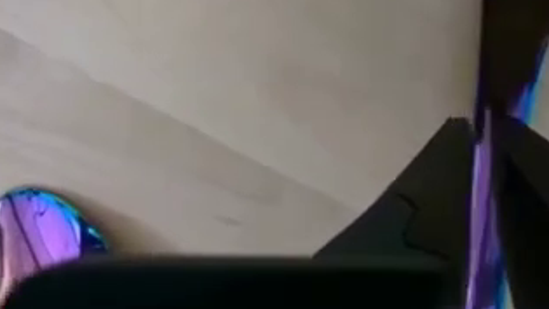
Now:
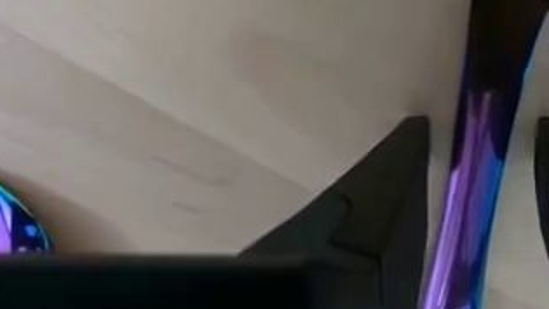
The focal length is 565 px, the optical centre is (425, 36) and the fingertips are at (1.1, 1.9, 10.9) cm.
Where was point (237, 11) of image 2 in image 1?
[270, 46]
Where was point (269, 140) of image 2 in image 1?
[302, 159]
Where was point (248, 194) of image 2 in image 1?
[287, 208]
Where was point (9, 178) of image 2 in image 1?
[73, 197]
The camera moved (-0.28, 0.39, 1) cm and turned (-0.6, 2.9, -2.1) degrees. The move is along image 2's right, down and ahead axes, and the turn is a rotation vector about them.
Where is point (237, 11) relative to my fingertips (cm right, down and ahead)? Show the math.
Same point in image 1: (270, 46)
Lens distortion: small
Without the rotation = (270, 46) rotated by (0.6, -2.9, 2.1) degrees = (239, 34)
Disparity in y = 34 - 11 = 23 px
Pixels from centre = 34 - 36 = -2 px
Depth = (focal length * move down - pixels from centre * move ahead) / disparity = (565 * 0.39 - (-2) * 1) / 23 = (220.35 - (-2)) / 23 = 222.35 / 23 = 9.7 cm
Right of the camera = (x - centre x) * depth / focal length = (237 - 425) * 9.7 / 565 = -3.2 cm
Down from the camera = (y - centre y) * depth / focal length = (11 - 36) * 9.7 / 565 = -0.4 cm
From the fingertips = (right, down, depth) - fingertips = (-3.2, -0.4, 9.7) - (1.1, 1.9, 10.9) = (-4.3, -2.3, -1.2) cm
Between the fingers? no
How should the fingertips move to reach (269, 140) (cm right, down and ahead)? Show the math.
Same point in image 1: (302, 159)
Lens distortion: small
Without the rotation = (302, 159) rotated by (0.6, -2.9, 2.1) degrees = (268, 149)
Disparity in y = 149 - 140 = 9 px, too small to triangulate
Depth ~ 10.5 cm
Right of the camera = (x - centre x) * depth / focal length = (269 - 425) * 10.5 / 565 = -2.9 cm
Down from the camera = (y - centre y) * depth / focal length = (140 - 36) * 10.5 / 565 = 1.9 cm
From the fingertips = (right, down, depth) - fingertips = (-2.9, 1.9, 10.5) - (1.1, 1.9, 10.9) = (-4.0, 0.0, -0.4) cm
Between the fingers? maybe
